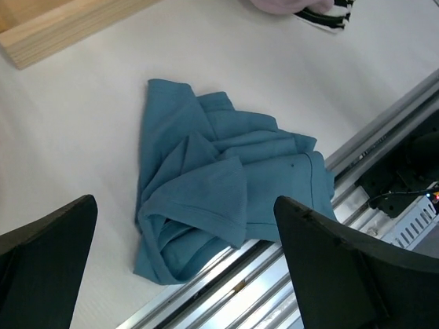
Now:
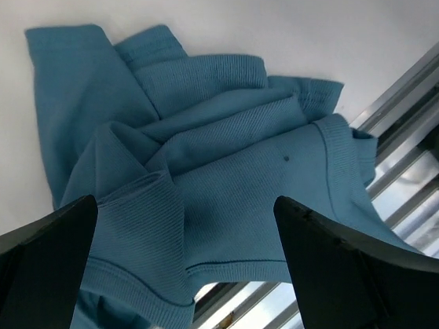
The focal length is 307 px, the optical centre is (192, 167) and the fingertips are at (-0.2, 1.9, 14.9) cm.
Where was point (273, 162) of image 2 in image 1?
[285, 166]
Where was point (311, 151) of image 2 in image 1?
[304, 164]
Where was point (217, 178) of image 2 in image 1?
[255, 171]
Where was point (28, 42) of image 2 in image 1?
[149, 86]
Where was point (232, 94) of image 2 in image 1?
[260, 132]
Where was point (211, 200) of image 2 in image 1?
[253, 181]
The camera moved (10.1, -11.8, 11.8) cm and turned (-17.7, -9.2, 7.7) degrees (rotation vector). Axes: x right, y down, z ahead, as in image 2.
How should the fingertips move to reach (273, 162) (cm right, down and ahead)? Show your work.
Match in image 1: (285, 166)
Lens distortion: small
Corrected for the turn = (285, 166) rotated by (17.7, 9.2, -7.7) degrees = (342, 46)
Parallax in y = 46 − 162 = -116 px
Pixels from centre = 46 − 167 = -121 px
Depth = (focal length × move down − pixels from centre × move ahead) / parallax = (307 × (-11.8) − (-121) × 11.8) / (-116) = (-3622.6 − (-1427.8)) / (-116) = -2194.8 / (-116) = 18.9 cm
Right of the camera = (x − centre x) × depth / focal length = (273 − 192) × 18.9 / 307 = 5.0 cm
Down from the camera = (y − centre y) × depth / focal length = (162 − 167) × 18.9 / 307 = -0.3 cm
Offset = (right, down, depth) − fingertips = (5.0, -0.3, 18.9) − (-0.2, 1.9, 14.9) = (5.2, -2.2, 4.0) cm
If I closed now, would that point be between the fingertips? no
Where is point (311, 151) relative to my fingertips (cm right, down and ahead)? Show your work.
Match in image 1: (304, 164)
Lens distortion: small
Corrected for the turn = (304, 164) rotated by (17.7, 9.2, -7.7) degrees = (365, 40)
Parallax in y = 40 − 151 = -111 px
Pixels from centre = 40 − 167 = -127 px
Depth = (focal length × move down − pixels from centre × move ahead) / parallax = (307 × (-11.8) − (-127) × 11.8) / (-111) = (-3622.6 − (-1498.6)) / (-111) = -2124 / (-111) = 19.1 cm
Right of the camera = (x − centre x) × depth / focal length = (311 − 192) × 19.1 / 307 = 7.4 cm
Down from the camera = (y − centre y) × depth / focal length = (151 − 167) × 19.1 / 307 = -1.0 cm
Offset = (right, down, depth) − fingertips = (7.4, -1.0, 19.1) − (-0.2, 1.9, 14.9) = (7.6, -2.9, 4.2) cm
If I closed now, would that point be between the fingertips? no
